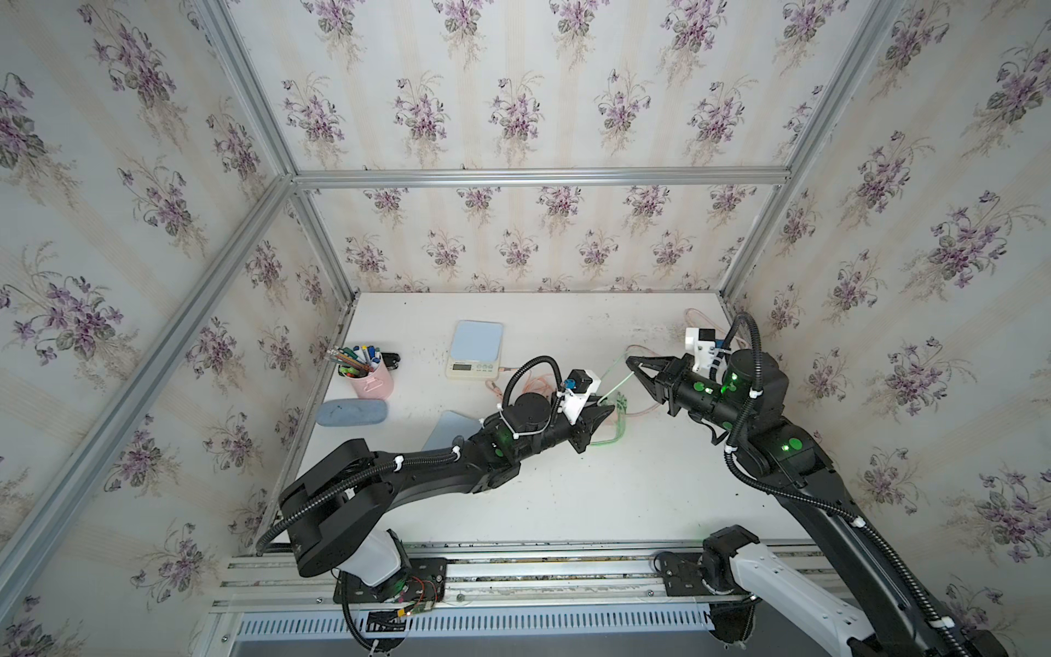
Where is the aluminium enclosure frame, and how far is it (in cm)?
(785, 178), 96.0 cm
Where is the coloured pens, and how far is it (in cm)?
(357, 361), 94.0 cm
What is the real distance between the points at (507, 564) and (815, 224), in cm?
100.3
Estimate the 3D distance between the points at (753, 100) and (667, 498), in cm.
87.2
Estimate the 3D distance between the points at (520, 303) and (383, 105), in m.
0.600
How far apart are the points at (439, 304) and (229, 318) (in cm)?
53.7
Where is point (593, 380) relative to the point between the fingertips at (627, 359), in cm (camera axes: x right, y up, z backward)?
-6.2, -3.1, 3.1
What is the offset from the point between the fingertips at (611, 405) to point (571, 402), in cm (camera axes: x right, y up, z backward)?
-8.3, 2.0, 8.2
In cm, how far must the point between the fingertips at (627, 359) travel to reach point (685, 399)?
12.0
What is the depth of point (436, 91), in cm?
84.6
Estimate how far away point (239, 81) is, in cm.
77.5
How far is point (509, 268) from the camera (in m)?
1.198
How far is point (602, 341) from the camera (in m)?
1.102
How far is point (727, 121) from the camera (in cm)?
89.9
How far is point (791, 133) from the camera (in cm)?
91.2
